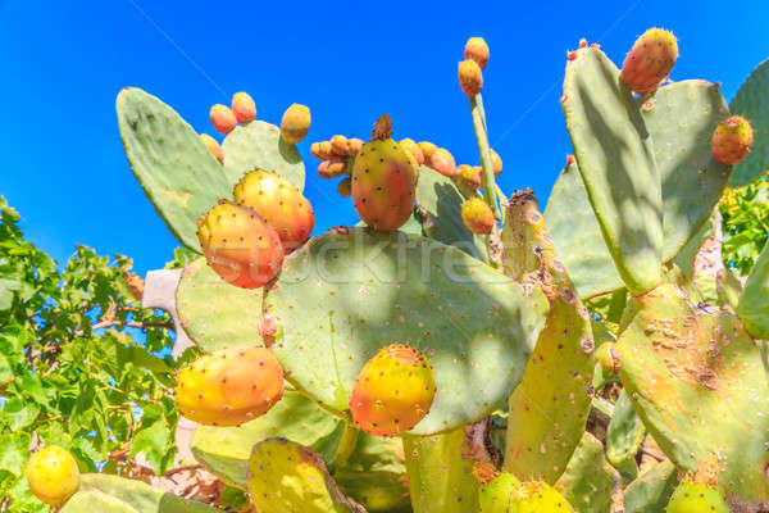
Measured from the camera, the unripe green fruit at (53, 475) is 0.667 m away.
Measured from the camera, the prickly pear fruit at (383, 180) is 0.617 m away.
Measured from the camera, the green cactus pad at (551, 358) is 0.631 m away.
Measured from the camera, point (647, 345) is 0.674 m away.
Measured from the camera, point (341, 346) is 0.586 m away.
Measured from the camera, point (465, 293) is 0.616 m away.
